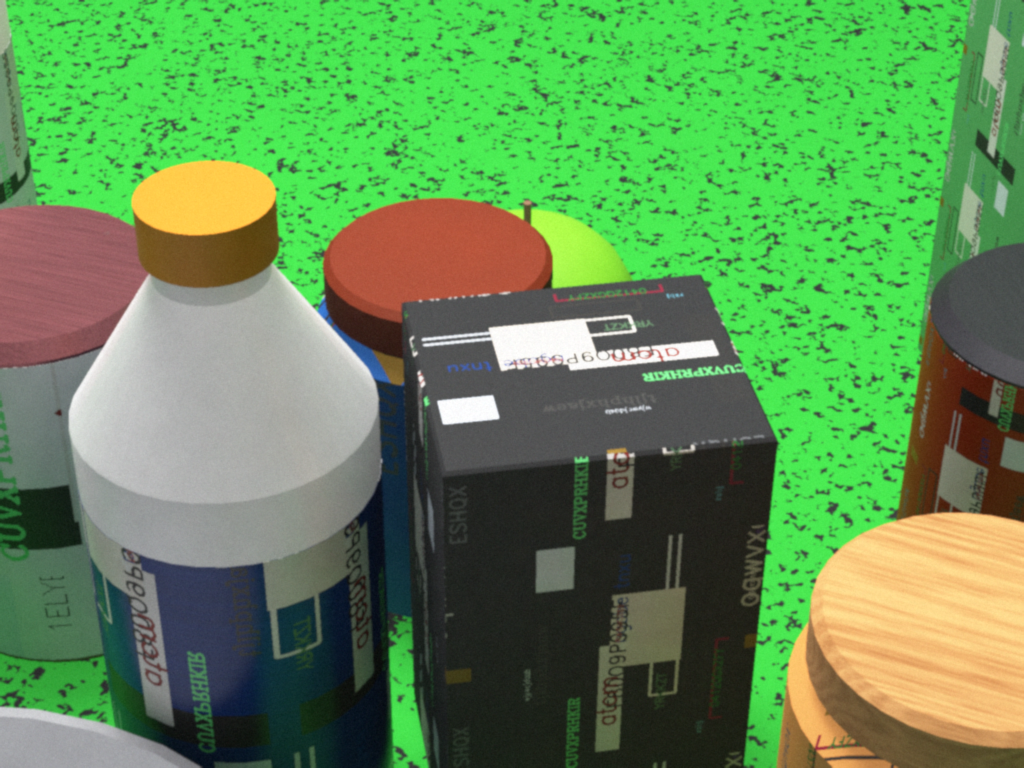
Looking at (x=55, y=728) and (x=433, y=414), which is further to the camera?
(x=55, y=728)

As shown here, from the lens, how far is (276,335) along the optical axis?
1.420 feet

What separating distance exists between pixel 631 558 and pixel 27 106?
1.527 ft

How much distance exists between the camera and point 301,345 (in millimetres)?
438

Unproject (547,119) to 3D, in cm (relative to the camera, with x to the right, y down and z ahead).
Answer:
(1.4, -10.8, 82.4)

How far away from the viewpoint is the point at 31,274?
529 mm

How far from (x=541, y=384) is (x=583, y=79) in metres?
0.418

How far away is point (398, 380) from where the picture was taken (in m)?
0.528

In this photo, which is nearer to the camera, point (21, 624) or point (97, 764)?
point (97, 764)

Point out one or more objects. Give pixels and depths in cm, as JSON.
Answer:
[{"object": "box", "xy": [583, 527], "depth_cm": 44.5}]

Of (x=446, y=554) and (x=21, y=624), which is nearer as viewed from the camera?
(x=446, y=554)

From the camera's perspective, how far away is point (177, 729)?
1.553 feet

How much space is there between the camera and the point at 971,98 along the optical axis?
626 mm

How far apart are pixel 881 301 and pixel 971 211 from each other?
0.085 meters

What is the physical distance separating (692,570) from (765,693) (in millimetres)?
116

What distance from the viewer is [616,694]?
18.79 inches

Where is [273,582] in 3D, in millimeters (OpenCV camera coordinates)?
(-53, 44, 446)

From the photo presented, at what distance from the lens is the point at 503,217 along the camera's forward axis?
1.828 feet
